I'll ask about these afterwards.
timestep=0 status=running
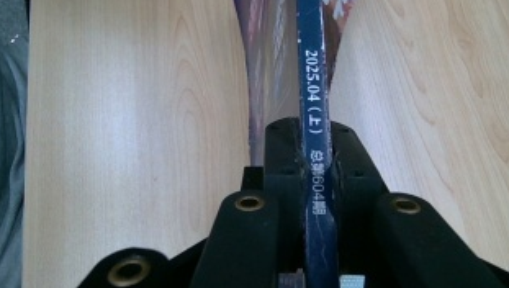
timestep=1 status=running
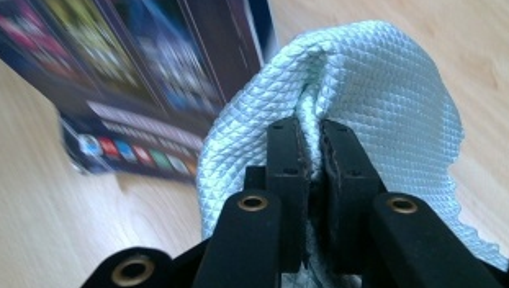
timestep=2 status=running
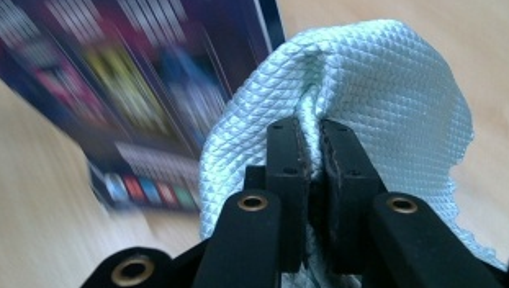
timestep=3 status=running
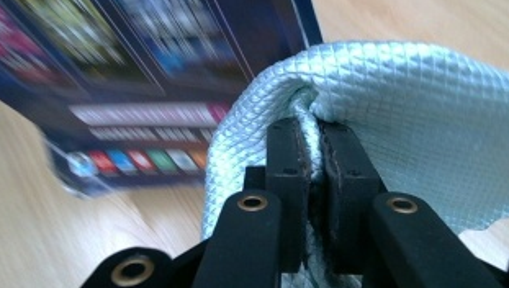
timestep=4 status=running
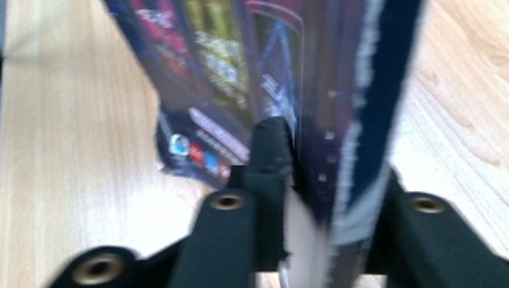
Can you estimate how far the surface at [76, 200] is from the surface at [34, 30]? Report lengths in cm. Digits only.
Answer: 21.1
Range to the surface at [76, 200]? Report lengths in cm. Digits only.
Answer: 27.9
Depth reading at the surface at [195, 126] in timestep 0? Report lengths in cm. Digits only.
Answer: 31.9
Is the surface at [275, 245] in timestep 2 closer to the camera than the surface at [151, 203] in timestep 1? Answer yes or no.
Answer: Yes.
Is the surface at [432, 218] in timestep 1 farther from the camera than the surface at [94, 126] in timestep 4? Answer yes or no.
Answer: No.
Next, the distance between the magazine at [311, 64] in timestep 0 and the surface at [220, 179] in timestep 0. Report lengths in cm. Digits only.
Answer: 22.7
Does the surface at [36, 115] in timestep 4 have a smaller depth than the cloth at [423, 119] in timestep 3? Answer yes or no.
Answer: No.
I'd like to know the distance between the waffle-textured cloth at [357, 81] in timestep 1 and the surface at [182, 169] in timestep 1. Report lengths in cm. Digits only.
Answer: 17.2
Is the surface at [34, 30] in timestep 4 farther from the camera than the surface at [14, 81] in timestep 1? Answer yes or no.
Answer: Yes.
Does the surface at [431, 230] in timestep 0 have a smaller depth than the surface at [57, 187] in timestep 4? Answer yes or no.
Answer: Yes.
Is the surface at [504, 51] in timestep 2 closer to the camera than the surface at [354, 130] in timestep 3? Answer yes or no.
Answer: No.
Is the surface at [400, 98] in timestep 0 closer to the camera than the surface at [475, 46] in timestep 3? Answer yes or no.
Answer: No.
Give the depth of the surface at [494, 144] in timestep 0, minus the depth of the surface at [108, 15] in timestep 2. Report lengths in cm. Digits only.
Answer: 16.6
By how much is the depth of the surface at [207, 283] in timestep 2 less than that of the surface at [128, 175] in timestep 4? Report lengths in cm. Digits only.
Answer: 22.8
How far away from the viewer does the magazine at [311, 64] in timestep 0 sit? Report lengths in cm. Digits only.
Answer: 9.1
